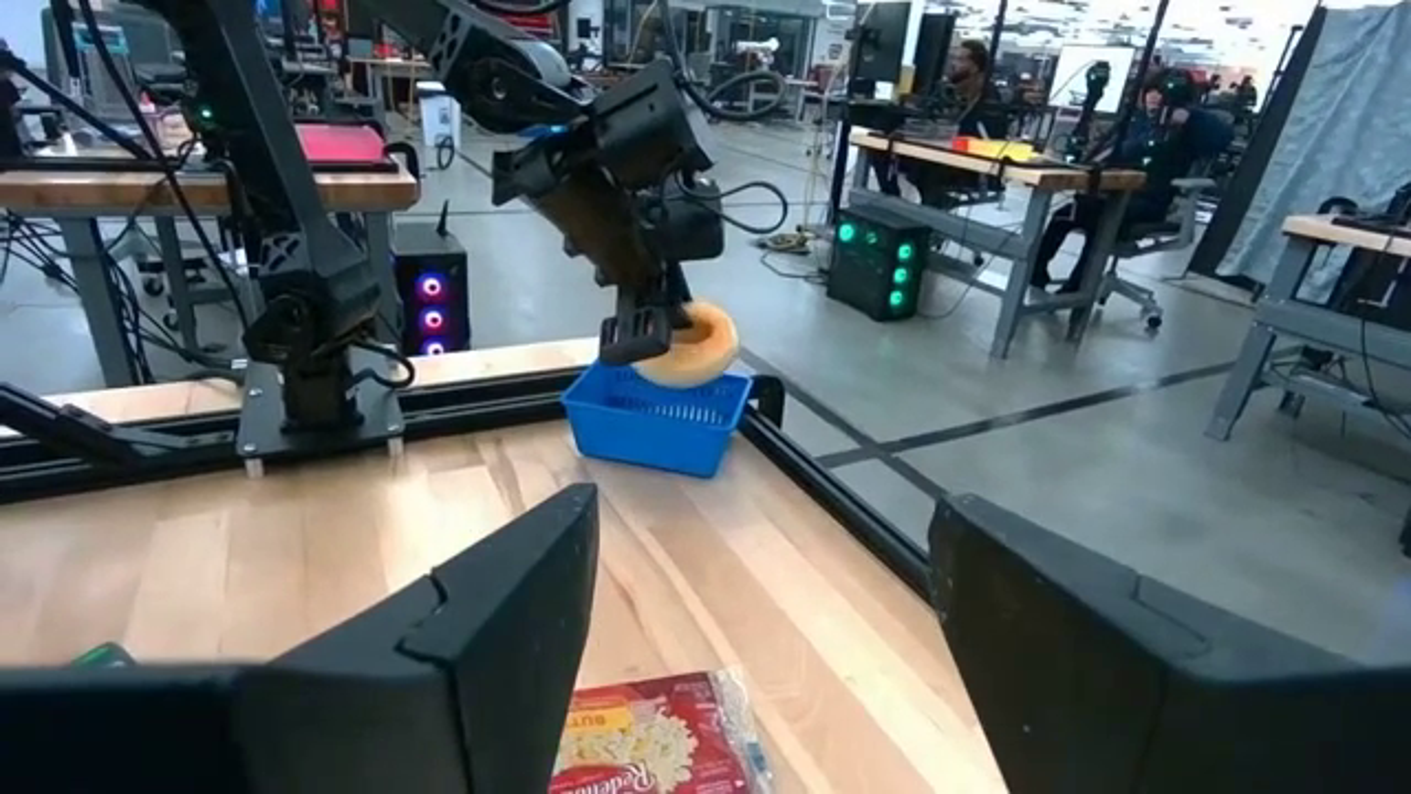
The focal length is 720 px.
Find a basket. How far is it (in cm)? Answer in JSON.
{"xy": [658, 420], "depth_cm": 61.1}
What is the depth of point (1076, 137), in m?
3.16
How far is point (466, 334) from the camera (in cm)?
261.5
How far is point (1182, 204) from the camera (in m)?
3.42
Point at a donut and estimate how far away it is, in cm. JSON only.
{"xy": [697, 345], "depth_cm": 61.7}
